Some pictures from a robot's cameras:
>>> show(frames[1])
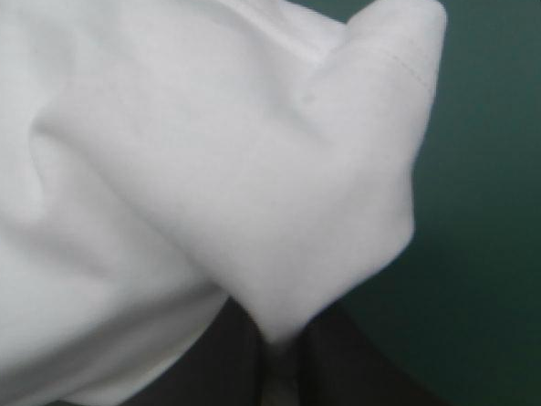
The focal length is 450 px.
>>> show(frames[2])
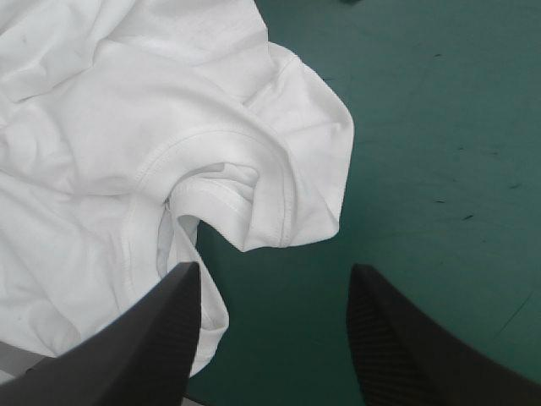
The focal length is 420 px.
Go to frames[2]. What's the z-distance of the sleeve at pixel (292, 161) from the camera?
24.4 cm or so.
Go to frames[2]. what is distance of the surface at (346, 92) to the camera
Looks like 25.8 cm.
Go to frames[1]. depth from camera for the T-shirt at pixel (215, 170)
It's roughly 9.7 cm from the lens.
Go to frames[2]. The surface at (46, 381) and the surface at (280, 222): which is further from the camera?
The surface at (280, 222) is more distant.
